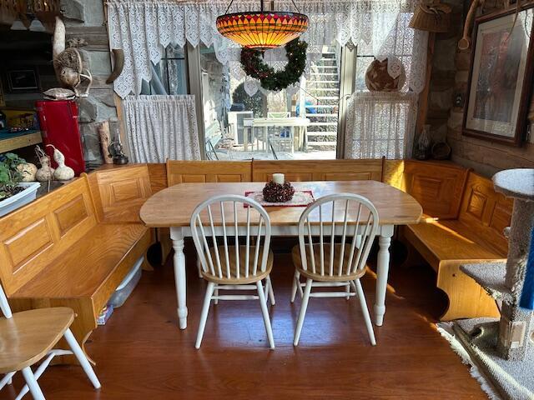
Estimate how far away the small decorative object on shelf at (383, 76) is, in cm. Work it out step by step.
Edges: (365, 75), (406, 75)
Real size ≈ 35.1 cm
Size in the image = 406 - 365 = 41 px
Focal length ≈ 380 px
Distance = focal length × real size / size in the image = 380 × 35.1 / 41 = 325.3 cm
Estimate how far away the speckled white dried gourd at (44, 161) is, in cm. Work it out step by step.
Edges: (38, 145), (39, 181)
Real size ≈ 26.5 cm
Size in the image = √((39 - 38)² + (181 - 145)²) = 36 px
Distance = focal length × real size / size in the image = 380 × 26.5 / 36 = 279.7 cm
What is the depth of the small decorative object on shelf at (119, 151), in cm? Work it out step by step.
Edges: (116, 141), (121, 164)
Real size ≈ 21.1 cm
Size in the image = √((121 - 116)² + (164 - 141)²) = 24 px
Distance = focal length × real size / size in the image = 380 × 21.1 / 24 = 334.1 cm
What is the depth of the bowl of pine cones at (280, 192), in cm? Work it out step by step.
Edges: (261, 191), (294, 191)
Real size ≈ 20.6 cm
Size in the image = 294 - 261 = 33 px
Distance = focal length × real size / size in the image = 380 × 20.6 / 33 = 237.2 cm
